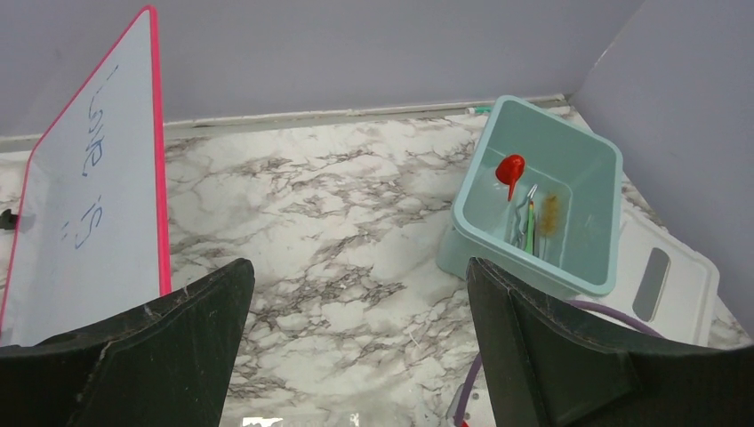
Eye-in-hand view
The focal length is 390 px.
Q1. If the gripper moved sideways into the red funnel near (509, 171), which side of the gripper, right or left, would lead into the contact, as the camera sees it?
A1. right

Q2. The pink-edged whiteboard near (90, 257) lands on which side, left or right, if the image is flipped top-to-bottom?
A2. left

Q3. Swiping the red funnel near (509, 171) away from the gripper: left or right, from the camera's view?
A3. right

